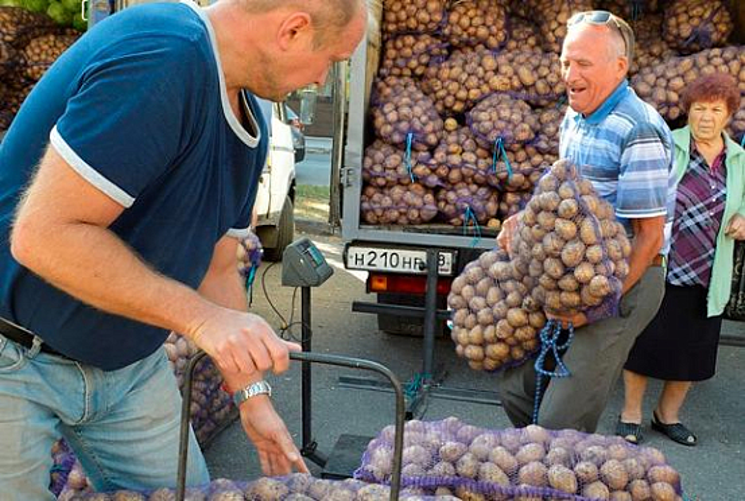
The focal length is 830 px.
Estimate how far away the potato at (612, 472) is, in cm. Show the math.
Edges: (614, 459), (614, 489)
True size ~ 7.8 cm
Apparent size = 489 - 459 = 30 px
Depth = focal length * true size / apparent size = 830 * 7.8 / 30 = 215.8 cm
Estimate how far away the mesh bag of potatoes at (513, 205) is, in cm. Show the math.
Edges: (500, 198), (530, 198)
True size ~ 18.6 cm
Apparent size = 530 - 500 = 30 px
Depth = focal length * true size / apparent size = 830 * 18.6 / 30 = 514.6 cm
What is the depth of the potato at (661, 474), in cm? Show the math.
Edges: (646, 475), (679, 478)
True size ~ 8.5 cm
Apparent size = sqrt((679 - 646)**2 + (478 - 475)**2) = 33 px
Depth = focal length * true size / apparent size = 830 * 8.5 / 33 = 213.8 cm
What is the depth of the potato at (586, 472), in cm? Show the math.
Edges: (574, 471), (598, 471)
True size ~ 6.4 cm
Apparent size = 598 - 574 = 24 px
Depth = focal length * true size / apparent size = 830 * 6.4 / 24 = 221.3 cm
